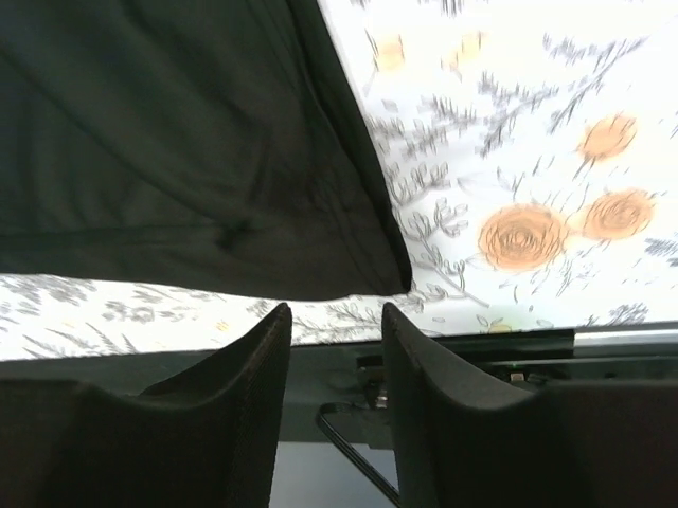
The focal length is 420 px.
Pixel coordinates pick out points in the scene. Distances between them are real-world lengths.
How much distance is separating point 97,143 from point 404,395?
19.0cm

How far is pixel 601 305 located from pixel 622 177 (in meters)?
0.07

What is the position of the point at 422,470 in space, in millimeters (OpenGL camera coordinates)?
(15, -39, -76)

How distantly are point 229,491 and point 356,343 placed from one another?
0.653 ft

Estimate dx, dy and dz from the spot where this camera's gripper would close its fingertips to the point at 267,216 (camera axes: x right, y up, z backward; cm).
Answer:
(-3.5, 4.0, -6.0)

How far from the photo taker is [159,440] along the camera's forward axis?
0.162 ft

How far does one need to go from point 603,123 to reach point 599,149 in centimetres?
1.1

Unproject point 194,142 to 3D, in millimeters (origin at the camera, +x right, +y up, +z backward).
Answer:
(-66, 53, -189)

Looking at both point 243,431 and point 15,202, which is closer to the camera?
point 243,431

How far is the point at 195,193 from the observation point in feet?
0.67

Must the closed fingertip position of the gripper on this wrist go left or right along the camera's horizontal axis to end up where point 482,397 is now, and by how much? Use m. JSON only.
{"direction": "right", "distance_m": 0.025}

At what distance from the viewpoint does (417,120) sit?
0.17m

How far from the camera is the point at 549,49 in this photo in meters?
0.15

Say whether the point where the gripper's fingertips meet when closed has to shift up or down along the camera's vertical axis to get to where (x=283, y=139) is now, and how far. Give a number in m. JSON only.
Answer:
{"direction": "up", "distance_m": 0.072}

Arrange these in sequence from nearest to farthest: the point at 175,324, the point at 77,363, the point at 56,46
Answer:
the point at 56,46
the point at 175,324
the point at 77,363

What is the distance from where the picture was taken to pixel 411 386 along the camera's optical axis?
8.8 cm

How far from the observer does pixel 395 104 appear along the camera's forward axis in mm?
170

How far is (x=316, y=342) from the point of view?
273 millimetres

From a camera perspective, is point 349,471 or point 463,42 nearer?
point 463,42

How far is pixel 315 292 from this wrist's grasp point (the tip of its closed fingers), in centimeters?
8.0

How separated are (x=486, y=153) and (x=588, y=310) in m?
0.11

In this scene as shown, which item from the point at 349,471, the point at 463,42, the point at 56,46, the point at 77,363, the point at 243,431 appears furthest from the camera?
the point at 349,471

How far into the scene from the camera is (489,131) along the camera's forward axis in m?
0.17

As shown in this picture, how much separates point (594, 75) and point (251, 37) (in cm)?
12.9

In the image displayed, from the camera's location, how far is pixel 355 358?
27.7 cm

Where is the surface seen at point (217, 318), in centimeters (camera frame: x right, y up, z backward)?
(-8.0, -3.9, -27.4)

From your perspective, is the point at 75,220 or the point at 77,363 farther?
the point at 77,363
